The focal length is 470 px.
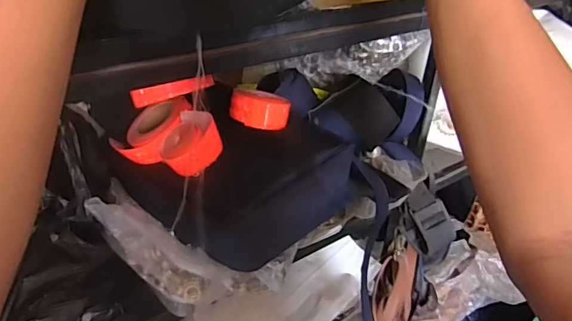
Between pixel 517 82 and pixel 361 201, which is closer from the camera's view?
pixel 517 82

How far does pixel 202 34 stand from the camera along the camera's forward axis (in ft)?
1.152

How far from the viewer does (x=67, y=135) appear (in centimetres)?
36.8

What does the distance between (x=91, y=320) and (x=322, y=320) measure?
1.085 feet

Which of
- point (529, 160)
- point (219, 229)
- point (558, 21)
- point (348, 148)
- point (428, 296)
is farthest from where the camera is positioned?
point (428, 296)

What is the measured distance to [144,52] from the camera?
0.338m

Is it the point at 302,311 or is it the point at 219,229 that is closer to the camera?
the point at 219,229

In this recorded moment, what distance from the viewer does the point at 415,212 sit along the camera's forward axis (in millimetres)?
635

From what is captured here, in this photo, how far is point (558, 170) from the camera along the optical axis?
0.823 feet

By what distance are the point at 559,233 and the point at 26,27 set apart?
272 mm

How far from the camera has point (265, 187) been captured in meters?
0.388

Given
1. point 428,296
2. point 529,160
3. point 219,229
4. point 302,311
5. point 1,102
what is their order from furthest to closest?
point 428,296 > point 302,311 > point 219,229 > point 529,160 > point 1,102

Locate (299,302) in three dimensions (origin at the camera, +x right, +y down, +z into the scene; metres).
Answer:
(0.019, 0.200, 0.668)

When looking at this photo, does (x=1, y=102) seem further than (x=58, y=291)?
No

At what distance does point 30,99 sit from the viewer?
193 millimetres

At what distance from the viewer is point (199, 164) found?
0.416m

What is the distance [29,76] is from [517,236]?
0.837 feet

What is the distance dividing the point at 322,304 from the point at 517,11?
0.496 meters

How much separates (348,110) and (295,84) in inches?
2.70

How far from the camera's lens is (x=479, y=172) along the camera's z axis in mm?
280

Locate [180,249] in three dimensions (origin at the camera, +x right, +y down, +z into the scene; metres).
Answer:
(-0.087, 0.073, 0.387)

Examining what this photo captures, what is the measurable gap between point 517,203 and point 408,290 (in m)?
0.527

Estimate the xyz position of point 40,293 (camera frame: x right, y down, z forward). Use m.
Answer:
(-0.200, 0.109, 0.385)
